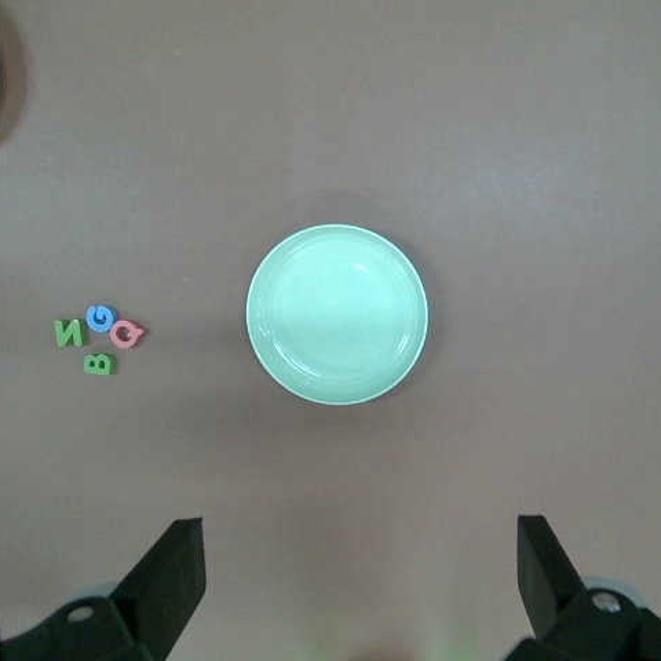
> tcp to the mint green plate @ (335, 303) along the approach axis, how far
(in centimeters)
44.2
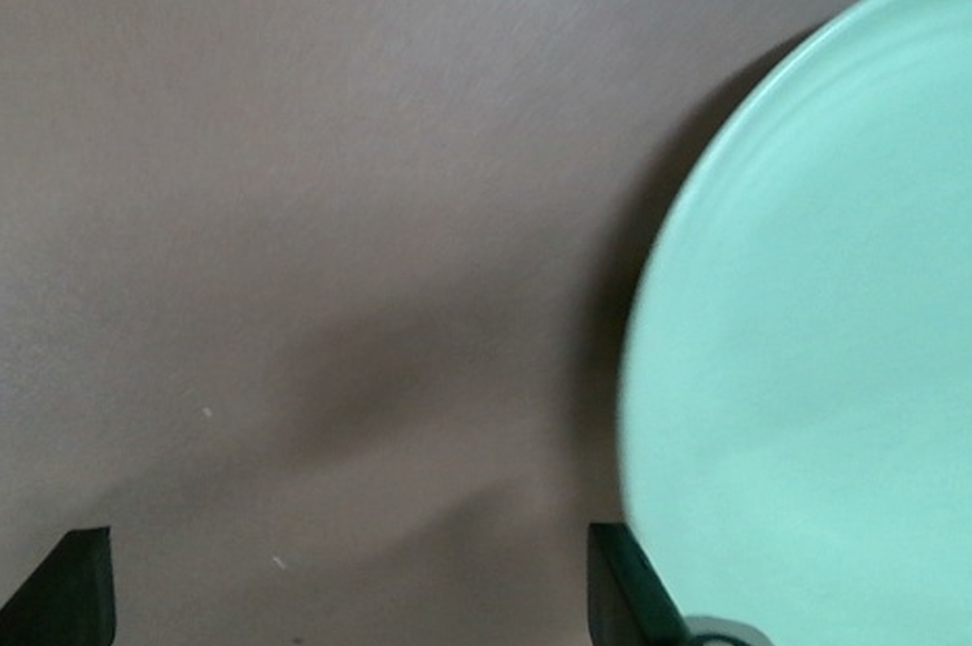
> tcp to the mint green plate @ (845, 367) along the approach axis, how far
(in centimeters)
2.8
